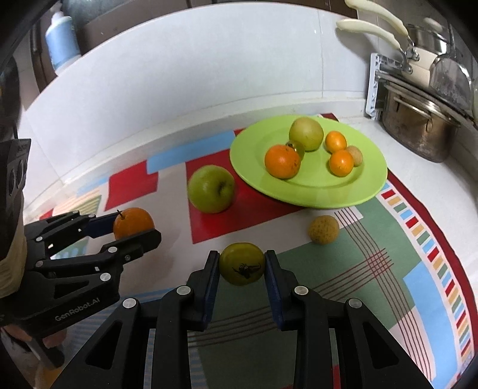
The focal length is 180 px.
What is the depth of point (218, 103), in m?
0.277
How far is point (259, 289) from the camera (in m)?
0.138
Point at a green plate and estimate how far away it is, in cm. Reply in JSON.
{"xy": [316, 188], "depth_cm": 19.3}
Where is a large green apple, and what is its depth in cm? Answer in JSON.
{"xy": [211, 185], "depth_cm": 17.0}
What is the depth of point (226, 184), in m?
0.179
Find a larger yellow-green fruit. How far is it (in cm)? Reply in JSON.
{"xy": [307, 131], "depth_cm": 21.6}
